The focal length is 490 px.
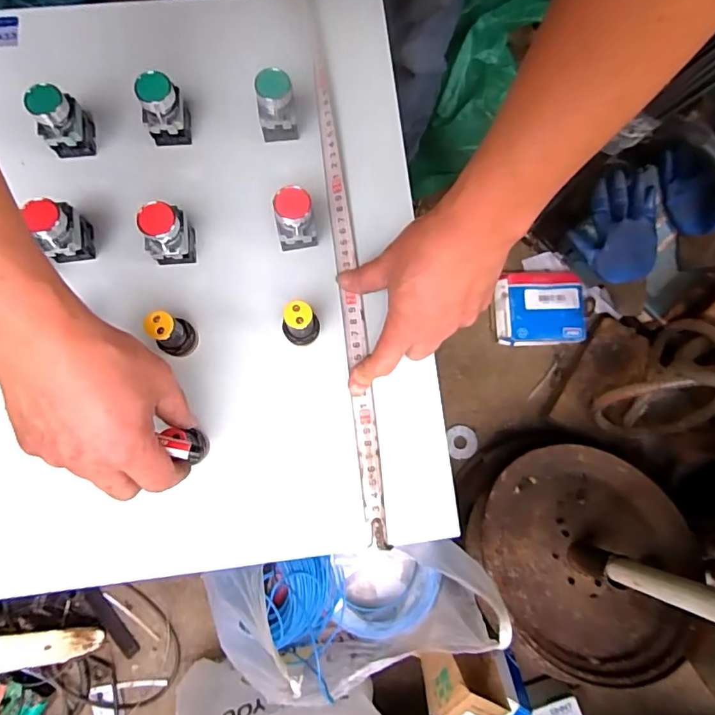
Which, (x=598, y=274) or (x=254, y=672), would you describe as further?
(x=598, y=274)

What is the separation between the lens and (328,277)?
16.37 inches

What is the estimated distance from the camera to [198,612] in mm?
870

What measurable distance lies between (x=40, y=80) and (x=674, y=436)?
39.60 inches

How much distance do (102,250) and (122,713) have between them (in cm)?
84.5

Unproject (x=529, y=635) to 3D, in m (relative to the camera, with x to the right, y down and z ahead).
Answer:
(0.239, 0.387, 0.694)

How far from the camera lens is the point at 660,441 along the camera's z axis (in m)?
0.877

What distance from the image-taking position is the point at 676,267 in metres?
0.821

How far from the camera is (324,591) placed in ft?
2.388

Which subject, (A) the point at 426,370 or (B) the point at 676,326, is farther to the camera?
(B) the point at 676,326

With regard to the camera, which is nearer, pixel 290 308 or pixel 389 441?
pixel 290 308

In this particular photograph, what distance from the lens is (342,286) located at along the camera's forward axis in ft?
1.340

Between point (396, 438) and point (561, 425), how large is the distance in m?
0.608

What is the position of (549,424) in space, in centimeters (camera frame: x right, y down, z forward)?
(35.4, 12.4, 91.5)

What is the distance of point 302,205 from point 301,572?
0.537 metres

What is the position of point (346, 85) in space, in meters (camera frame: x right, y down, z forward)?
(-0.010, -0.248, 0.448)

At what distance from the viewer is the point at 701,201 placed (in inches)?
30.58

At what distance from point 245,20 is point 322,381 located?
0.326 metres

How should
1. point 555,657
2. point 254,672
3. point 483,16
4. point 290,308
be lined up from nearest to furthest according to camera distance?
1. point 290,308
2. point 254,672
3. point 555,657
4. point 483,16

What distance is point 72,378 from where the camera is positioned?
26.0 centimetres

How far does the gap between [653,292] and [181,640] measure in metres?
1.011

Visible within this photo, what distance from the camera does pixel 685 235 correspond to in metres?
0.803

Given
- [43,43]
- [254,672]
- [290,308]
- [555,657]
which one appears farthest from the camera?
[555,657]
